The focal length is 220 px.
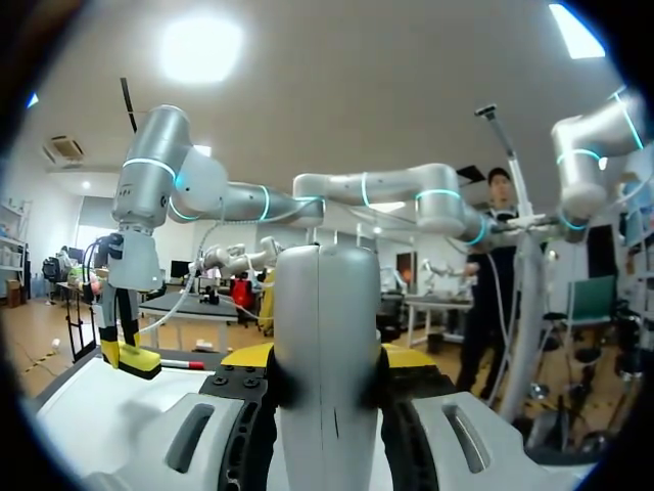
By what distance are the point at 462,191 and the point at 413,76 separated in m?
2.590

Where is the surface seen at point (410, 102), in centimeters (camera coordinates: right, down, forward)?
(75.7, -146.2, 163.2)

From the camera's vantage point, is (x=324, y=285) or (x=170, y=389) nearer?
(x=324, y=285)

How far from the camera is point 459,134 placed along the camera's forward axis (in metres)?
1.923

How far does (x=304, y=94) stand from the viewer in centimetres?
164.0

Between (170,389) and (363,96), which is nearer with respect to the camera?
(170,389)

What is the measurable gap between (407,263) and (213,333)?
438.5 cm

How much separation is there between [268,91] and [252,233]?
3.351m

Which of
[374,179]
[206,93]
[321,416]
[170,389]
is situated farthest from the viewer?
[206,93]

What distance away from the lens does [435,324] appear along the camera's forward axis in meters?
3.705

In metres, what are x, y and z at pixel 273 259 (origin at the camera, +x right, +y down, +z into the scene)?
(-0.396, 0.041, 1.421)

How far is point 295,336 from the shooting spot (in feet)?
0.261

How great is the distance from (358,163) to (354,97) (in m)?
1.226

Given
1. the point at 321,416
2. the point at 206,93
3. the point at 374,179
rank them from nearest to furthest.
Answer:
the point at 321,416, the point at 374,179, the point at 206,93

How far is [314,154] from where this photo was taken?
2710mm

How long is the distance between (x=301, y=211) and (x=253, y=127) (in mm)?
2150

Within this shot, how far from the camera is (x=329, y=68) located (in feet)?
4.299

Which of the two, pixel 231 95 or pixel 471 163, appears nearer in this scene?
pixel 231 95

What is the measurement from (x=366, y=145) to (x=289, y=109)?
1066 mm

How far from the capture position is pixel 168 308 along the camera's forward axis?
1.046 m

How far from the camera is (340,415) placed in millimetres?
71

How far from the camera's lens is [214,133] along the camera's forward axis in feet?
6.824

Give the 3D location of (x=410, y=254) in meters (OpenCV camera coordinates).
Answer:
(1.894, 0.022, 5.035)
